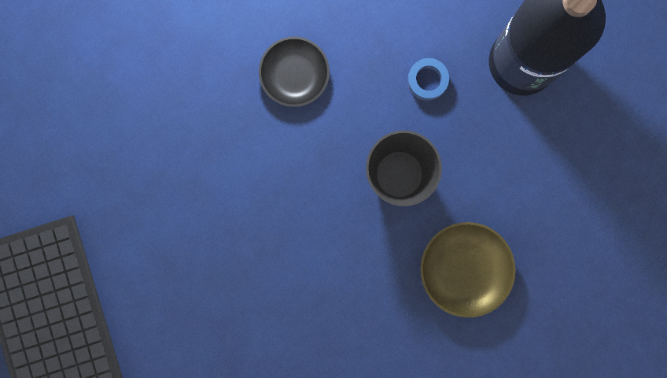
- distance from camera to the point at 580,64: 131 cm
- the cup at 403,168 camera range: 130 cm
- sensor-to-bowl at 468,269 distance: 129 cm
